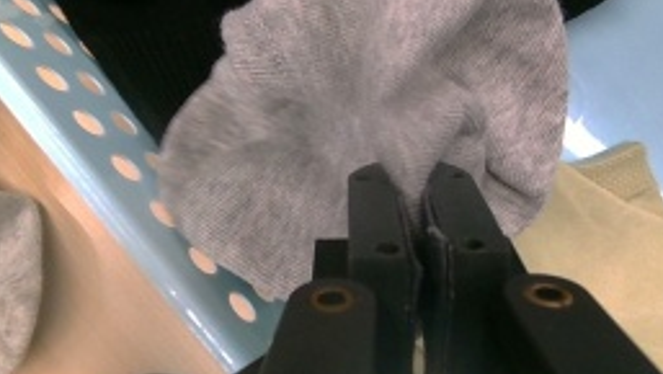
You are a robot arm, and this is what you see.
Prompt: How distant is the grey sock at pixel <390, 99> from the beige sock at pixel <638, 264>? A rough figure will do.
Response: roughly 0.12 meters

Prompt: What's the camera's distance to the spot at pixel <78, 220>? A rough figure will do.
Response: roughly 0.22 meters

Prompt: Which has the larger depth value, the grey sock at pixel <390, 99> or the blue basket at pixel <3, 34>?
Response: the blue basket

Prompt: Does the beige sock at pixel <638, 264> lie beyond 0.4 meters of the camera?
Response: no

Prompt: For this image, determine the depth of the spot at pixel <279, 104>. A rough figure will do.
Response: roughly 0.14 meters

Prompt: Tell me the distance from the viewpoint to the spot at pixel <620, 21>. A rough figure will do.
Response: roughly 0.18 meters

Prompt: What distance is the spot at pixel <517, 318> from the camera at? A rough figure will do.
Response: roughly 0.07 meters

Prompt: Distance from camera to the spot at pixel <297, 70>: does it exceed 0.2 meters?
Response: no

